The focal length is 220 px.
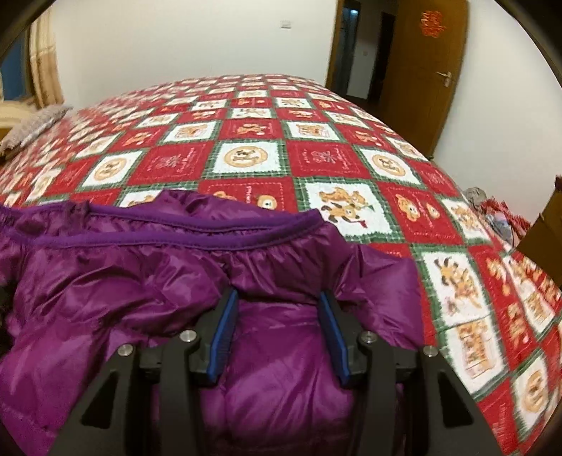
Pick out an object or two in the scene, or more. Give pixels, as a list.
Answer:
- brown door (423,69)

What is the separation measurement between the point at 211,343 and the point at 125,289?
0.069 m

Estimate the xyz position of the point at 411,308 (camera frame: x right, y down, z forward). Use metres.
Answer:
(0.074, 0.044, 0.100)

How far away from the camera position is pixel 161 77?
47.79 inches

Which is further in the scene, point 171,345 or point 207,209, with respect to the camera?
point 207,209

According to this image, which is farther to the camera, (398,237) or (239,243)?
(398,237)

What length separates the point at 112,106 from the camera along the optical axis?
1.782ft

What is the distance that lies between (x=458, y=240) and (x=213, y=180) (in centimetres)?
26.5

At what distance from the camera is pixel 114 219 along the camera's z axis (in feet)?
0.431

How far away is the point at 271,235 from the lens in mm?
120

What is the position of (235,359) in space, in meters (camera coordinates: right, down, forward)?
(-0.020, 0.059, 0.084)

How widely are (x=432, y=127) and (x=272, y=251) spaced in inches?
82.65

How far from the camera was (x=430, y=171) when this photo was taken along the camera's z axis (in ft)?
0.921

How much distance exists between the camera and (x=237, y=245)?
12.0cm

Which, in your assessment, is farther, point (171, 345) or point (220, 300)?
point (220, 300)

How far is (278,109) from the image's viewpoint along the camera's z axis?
15.27 inches

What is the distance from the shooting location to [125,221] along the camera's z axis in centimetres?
13.1

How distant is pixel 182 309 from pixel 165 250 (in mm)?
38
